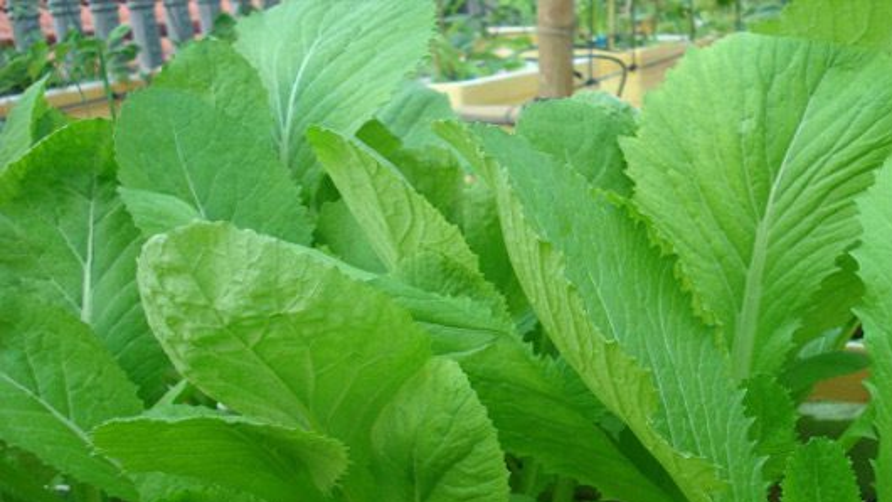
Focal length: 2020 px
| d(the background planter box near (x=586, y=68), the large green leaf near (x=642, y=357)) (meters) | 3.9 |
